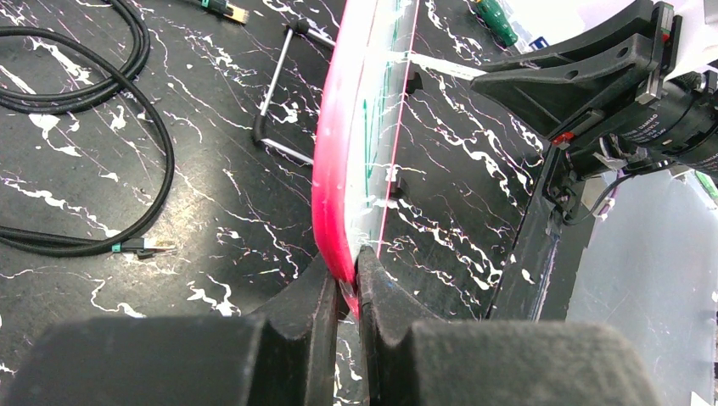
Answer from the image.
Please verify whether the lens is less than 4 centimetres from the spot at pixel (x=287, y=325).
No
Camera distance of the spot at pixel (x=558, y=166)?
About 56.4 centimetres
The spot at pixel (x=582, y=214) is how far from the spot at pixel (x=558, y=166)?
About 8.5 centimetres
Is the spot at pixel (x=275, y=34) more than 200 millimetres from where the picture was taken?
Yes
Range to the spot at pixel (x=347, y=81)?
About 8.9 centimetres
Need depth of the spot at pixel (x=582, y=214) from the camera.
About 57.1 centimetres
